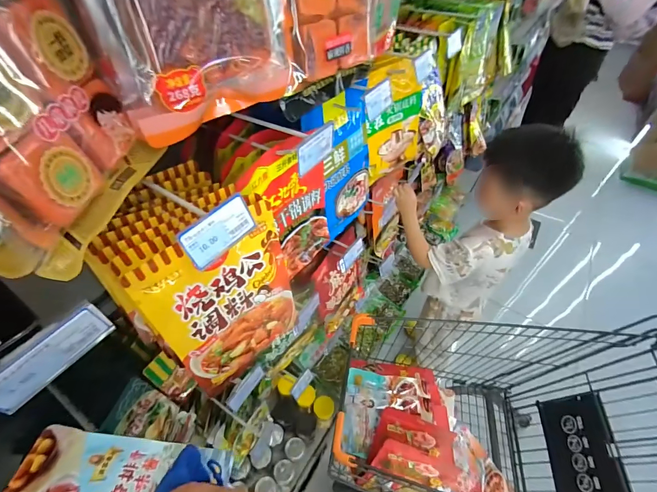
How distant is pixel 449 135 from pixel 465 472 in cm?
119.7

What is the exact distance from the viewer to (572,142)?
0.663 m

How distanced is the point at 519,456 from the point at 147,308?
1036mm

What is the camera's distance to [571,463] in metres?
0.766

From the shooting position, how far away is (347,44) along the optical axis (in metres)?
0.411

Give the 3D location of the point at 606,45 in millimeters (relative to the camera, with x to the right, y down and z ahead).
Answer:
(1423, -1029, 1669)

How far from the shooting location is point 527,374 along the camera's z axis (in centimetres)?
97.5

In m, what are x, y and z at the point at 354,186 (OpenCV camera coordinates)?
(0.056, -0.127, 0.694)

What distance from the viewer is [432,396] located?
0.827 metres

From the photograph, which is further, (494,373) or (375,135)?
(494,373)

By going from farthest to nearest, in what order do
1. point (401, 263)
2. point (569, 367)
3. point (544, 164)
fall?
point (401, 263), point (569, 367), point (544, 164)

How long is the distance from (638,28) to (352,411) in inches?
88.95

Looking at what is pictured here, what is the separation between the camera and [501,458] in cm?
94.4

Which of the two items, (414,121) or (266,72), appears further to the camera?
(414,121)

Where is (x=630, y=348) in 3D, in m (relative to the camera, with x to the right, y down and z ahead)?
(0.712, 0.242, 0.770)

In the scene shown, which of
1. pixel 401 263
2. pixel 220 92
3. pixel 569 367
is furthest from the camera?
pixel 401 263

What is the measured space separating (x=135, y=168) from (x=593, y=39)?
7.573 feet

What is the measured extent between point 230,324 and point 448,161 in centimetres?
132.6

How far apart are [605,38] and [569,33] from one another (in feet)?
0.577

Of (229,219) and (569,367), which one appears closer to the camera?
(229,219)

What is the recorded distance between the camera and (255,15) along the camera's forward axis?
297 millimetres

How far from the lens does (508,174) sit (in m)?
0.735

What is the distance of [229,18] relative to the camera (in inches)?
11.10
